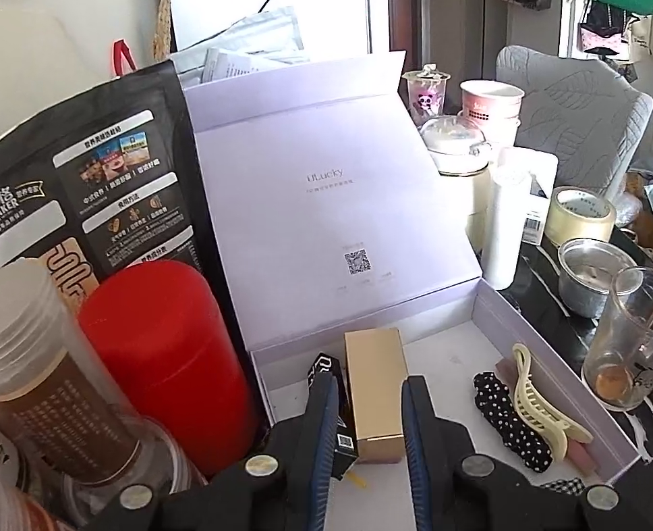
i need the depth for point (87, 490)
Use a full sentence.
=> In camera coordinates, point (87, 490) has a depth of 16.7 cm.
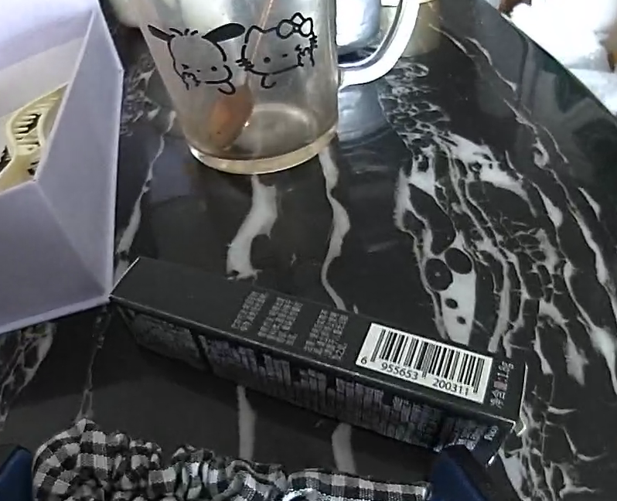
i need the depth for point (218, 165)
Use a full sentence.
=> In camera coordinates, point (218, 165) has a depth of 20.6 cm.
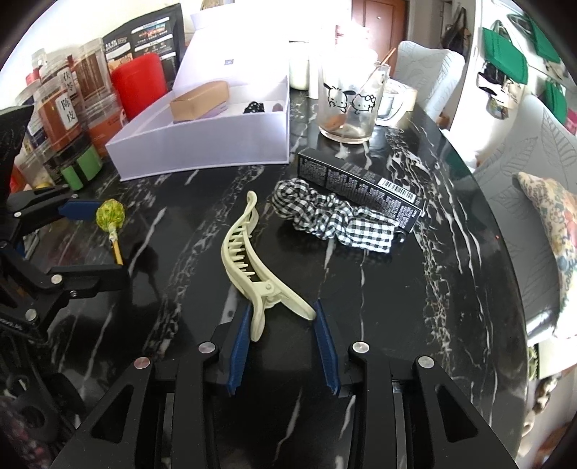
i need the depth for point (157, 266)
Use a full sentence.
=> In camera coordinates, point (157, 266) has a depth of 15.3 cm.
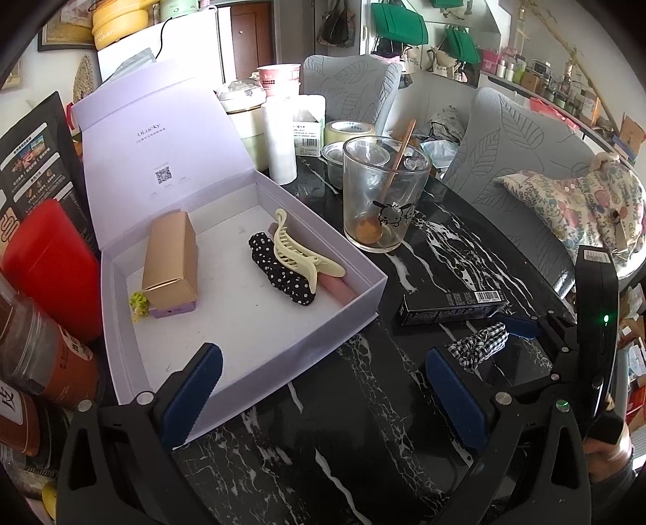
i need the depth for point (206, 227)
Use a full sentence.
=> In camera coordinates, point (206, 227) has a depth of 29.1 cm.
